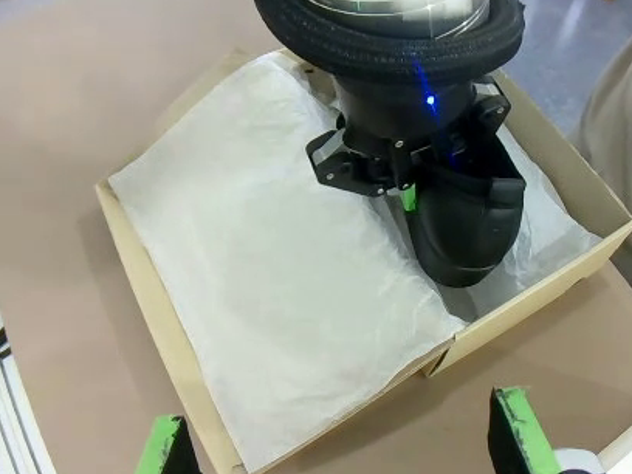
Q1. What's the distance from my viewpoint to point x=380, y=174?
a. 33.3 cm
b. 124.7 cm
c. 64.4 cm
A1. a.

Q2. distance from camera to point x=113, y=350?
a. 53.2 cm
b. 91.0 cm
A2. a.

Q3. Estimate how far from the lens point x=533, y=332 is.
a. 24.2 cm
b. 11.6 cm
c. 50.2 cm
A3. c.

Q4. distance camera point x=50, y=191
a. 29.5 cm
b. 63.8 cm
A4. b.

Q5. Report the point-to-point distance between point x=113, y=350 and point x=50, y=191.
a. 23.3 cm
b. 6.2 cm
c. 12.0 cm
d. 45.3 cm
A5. a.

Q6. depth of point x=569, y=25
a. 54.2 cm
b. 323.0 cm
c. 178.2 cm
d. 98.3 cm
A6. c.

